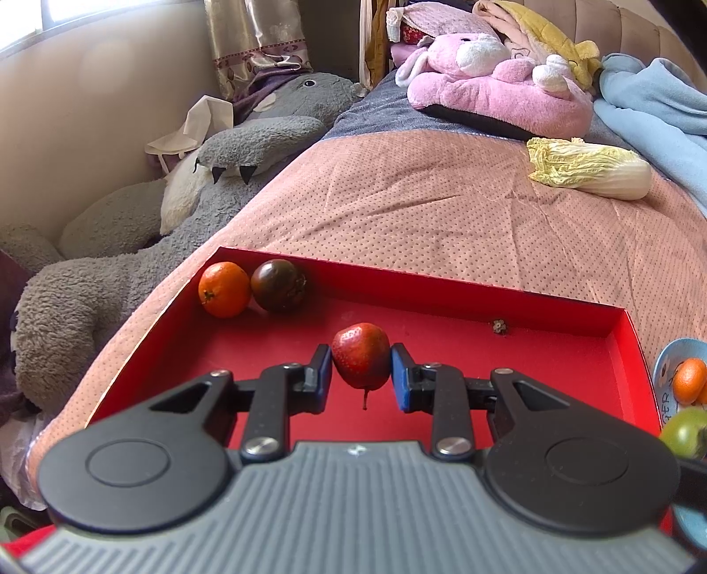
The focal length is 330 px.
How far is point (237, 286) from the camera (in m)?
0.22
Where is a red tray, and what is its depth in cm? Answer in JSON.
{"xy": [468, 295], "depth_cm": 22.1}
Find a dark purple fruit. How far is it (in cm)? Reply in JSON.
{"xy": [279, 285], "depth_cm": 21.9}
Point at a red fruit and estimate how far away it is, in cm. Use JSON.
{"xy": [360, 361], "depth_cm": 13.5}
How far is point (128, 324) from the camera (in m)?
0.24
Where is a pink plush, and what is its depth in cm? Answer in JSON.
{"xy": [495, 93], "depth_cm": 46.2}
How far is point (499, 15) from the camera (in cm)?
88.6
